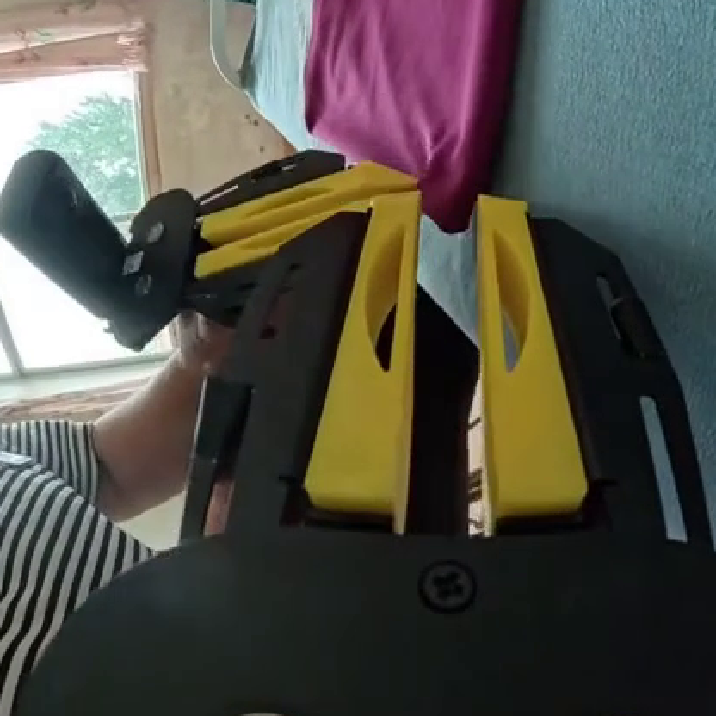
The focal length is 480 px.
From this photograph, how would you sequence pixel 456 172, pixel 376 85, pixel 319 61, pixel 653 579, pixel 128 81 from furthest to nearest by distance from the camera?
pixel 128 81, pixel 319 61, pixel 376 85, pixel 456 172, pixel 653 579

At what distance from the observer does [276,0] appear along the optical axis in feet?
2.159

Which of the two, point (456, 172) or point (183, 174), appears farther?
point (183, 174)

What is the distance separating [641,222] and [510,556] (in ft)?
0.407

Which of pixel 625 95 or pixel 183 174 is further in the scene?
pixel 183 174

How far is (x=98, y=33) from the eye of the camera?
7.665 ft

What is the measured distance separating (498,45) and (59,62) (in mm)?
3367

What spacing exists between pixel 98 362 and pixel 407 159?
4.440m

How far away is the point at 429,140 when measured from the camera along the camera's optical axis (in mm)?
234

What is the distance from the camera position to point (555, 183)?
0.549 ft

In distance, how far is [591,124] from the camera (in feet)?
0.462

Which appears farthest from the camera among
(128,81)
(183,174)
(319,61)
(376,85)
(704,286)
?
(183,174)

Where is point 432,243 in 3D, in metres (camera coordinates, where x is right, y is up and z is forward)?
(0.042, 0.064, 0.265)

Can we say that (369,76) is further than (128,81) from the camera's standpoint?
No

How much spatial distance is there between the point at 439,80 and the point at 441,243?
8.9cm

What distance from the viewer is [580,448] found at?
69mm

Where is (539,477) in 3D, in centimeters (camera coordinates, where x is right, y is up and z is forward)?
(2.5, -1.8, 6.7)

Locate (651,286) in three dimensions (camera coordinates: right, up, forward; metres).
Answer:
(0.093, 0.019, 0.134)

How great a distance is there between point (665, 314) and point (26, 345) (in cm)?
476.0

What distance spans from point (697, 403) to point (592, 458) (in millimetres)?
90

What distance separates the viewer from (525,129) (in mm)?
177

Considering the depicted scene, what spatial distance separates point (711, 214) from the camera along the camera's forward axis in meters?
0.106

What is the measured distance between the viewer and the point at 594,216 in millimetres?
151
